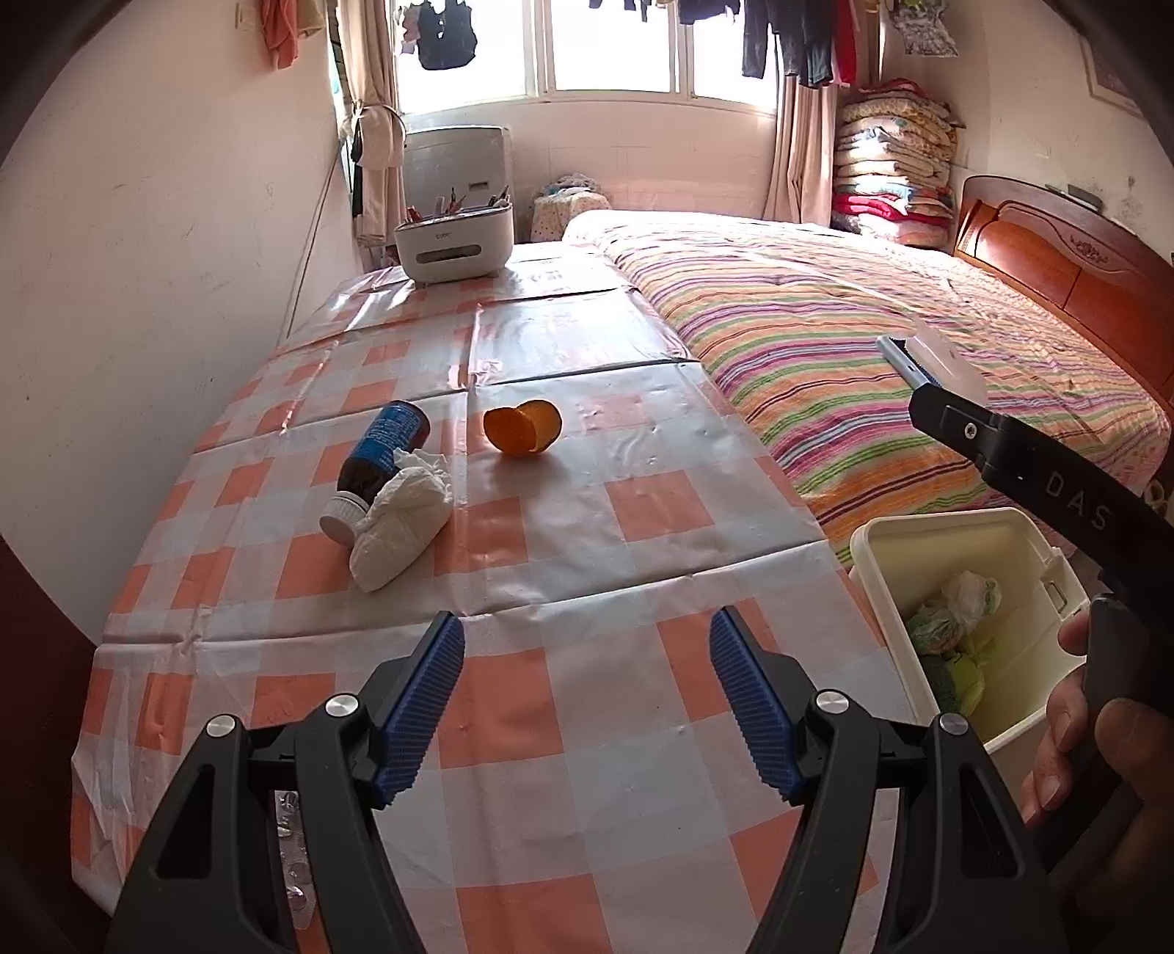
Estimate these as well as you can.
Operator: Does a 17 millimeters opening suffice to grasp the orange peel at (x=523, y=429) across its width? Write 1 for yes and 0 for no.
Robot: 0
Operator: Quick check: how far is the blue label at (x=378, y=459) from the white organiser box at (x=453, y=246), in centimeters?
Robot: Roughly 54.1 centimeters.
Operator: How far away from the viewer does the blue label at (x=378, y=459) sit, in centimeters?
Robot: 27.2 centimeters.
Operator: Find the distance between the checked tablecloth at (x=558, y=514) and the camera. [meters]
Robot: It's about 0.282 meters away.
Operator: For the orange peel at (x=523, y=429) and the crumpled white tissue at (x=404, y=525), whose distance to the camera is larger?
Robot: The orange peel is more distant.
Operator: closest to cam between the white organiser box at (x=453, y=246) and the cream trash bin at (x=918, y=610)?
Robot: That would be the cream trash bin.
